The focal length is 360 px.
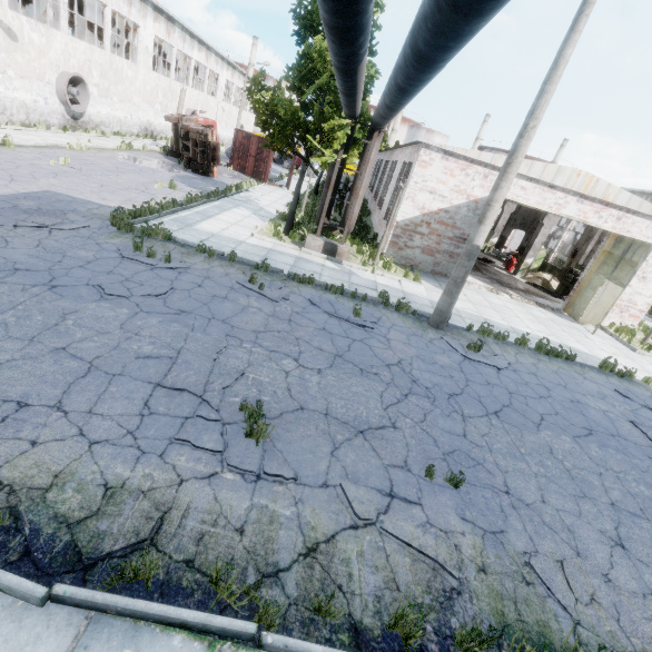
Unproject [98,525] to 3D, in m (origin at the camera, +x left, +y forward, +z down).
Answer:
(2.15, 3.38, 1.89)

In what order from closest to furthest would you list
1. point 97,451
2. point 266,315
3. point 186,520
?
1. point 186,520
2. point 97,451
3. point 266,315

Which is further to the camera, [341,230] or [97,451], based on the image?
[341,230]

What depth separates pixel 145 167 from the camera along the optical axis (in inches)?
780

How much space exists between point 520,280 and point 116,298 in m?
21.0

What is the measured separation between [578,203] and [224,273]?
14.9 meters

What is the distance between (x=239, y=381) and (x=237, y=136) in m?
29.0

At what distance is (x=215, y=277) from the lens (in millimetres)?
9238

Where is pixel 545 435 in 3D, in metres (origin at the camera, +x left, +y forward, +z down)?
(-4.32, 7.09, 2.15)

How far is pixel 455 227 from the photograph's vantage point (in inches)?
621

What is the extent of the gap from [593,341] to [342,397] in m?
13.1

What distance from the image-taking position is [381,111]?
344 inches

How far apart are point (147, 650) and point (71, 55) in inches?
1210

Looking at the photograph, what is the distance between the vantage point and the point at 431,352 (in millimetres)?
8986

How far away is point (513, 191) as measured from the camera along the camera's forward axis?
14985mm

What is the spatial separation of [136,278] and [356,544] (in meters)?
7.01

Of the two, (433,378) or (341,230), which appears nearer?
(433,378)

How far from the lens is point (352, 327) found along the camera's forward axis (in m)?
8.93

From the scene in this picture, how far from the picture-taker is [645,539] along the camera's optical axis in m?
5.37

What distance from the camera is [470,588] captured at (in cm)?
394

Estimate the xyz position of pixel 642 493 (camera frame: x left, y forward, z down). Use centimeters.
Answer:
(-553, 633, 292)

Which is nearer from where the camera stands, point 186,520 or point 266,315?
point 186,520

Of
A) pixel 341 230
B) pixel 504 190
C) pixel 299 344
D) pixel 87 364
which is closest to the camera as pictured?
pixel 87 364
